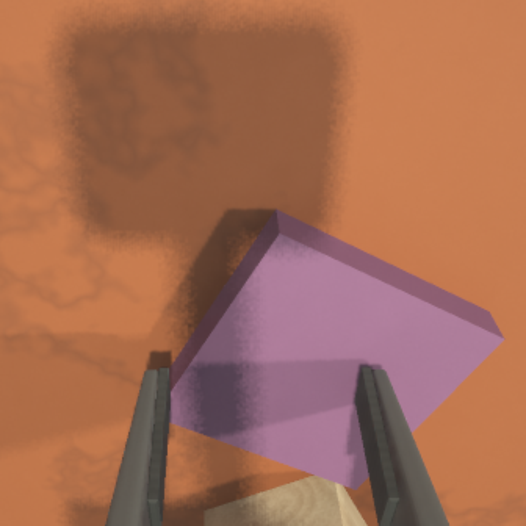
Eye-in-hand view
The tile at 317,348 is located 0.6 inches from the end effector's fingertips.
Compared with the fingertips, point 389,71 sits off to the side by 0.9 inches to the right.
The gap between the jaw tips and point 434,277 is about 1.7 inches.
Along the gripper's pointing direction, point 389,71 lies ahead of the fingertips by 0.8 inches.
